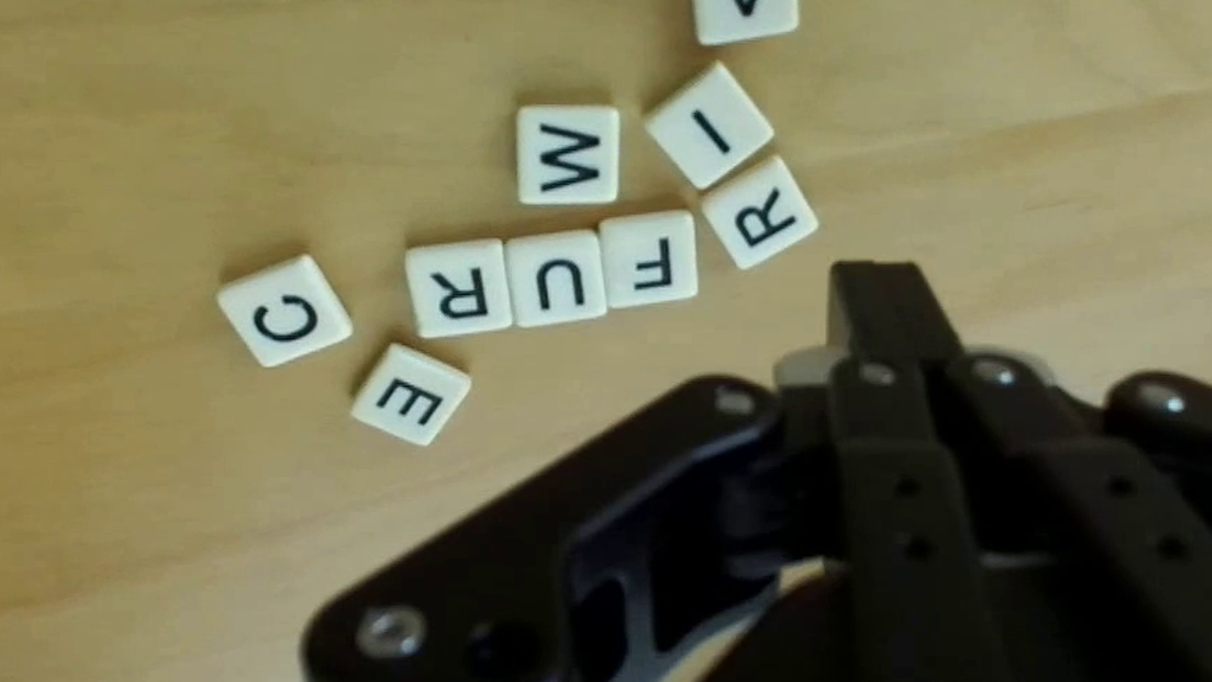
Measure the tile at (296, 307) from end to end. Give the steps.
True span ≈ 2.0 cm
Edge pixels: (236, 331), (335, 293)
Apparent span = √((335 - 236)² + (331 - 293)²) = 106 px
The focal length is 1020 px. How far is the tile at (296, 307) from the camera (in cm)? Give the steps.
Distance = focal length × true span / apparent span = 1020 × 2.0 / 106 = 19.2 cm
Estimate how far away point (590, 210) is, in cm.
20.0
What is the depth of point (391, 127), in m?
0.185
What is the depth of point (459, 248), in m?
0.195
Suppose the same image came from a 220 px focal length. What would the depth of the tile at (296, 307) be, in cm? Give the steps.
Distance = focal length × true span / apparent span = 220 × 2.0 / 106 = 4.2 cm
